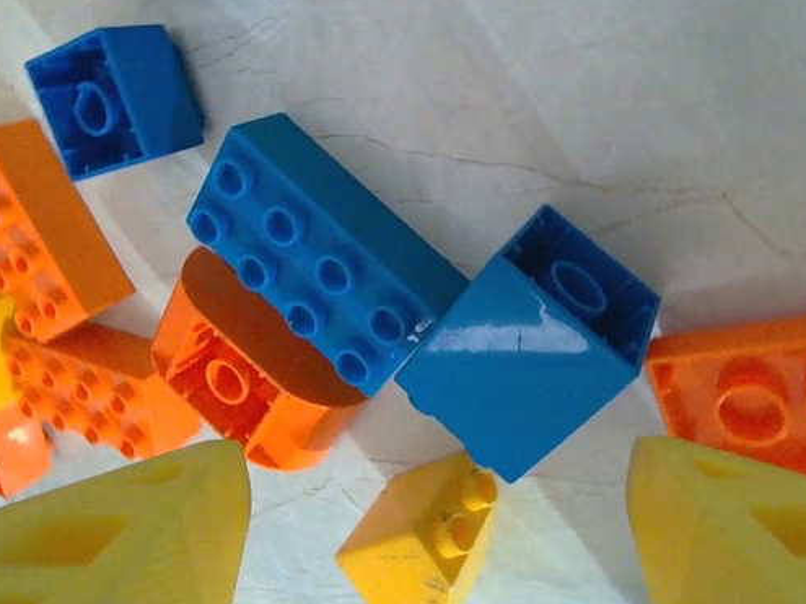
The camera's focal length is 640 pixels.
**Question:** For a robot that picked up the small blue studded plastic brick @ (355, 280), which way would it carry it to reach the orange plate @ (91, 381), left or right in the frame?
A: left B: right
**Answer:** A

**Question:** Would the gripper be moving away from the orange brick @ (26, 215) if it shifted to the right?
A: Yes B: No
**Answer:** A

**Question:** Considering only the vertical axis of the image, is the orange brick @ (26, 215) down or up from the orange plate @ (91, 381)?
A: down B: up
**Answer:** B

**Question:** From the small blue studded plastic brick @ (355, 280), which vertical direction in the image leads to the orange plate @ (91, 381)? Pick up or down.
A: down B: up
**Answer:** A

